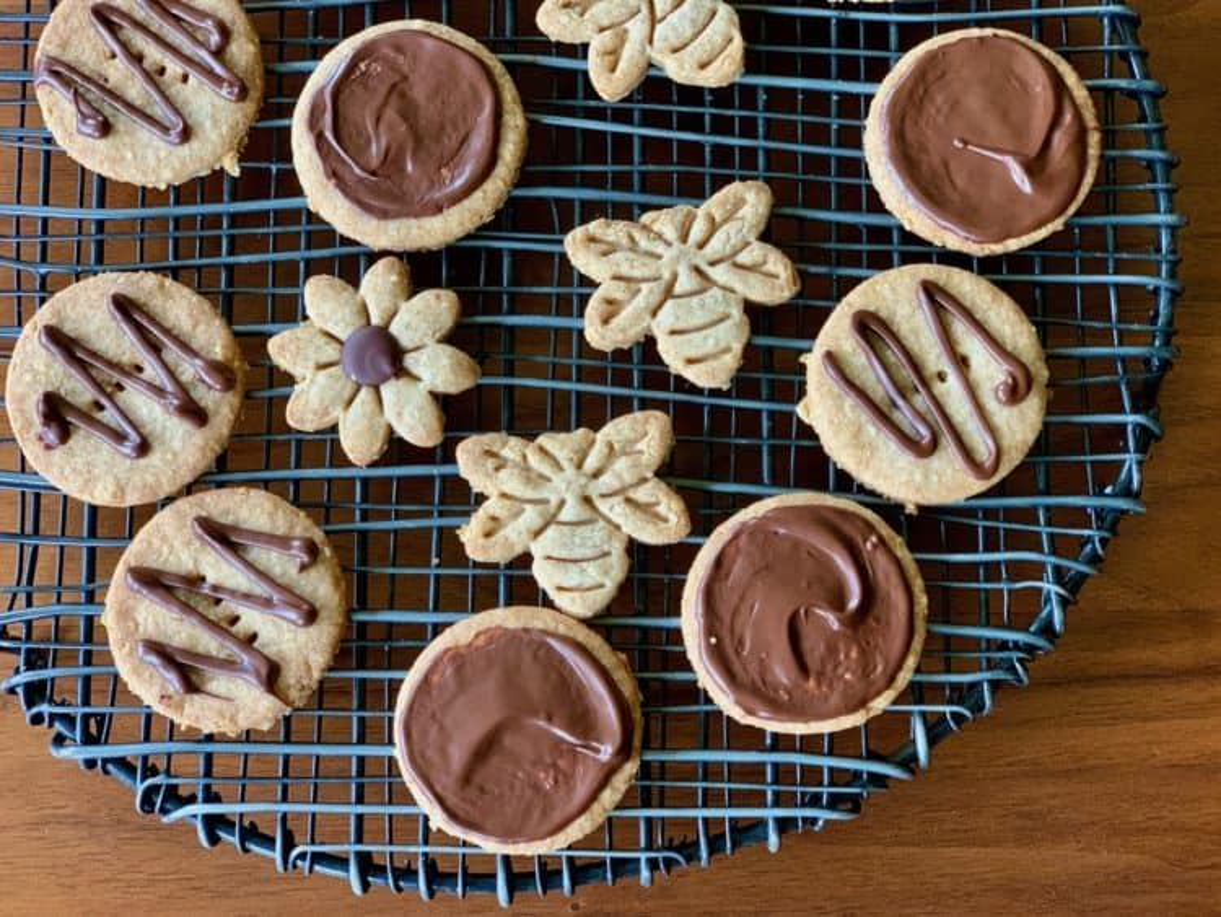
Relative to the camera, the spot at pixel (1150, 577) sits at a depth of 48.3 cm.
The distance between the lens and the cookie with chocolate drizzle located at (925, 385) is 44.2 cm.
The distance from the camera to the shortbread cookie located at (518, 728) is 43.4 cm.
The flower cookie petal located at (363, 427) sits 44.6 cm from the camera.
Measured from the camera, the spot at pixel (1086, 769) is 47.8 cm away.
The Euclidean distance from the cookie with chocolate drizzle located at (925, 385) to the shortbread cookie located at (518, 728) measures 13.0 cm.
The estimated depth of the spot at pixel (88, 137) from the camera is 45.7 cm.
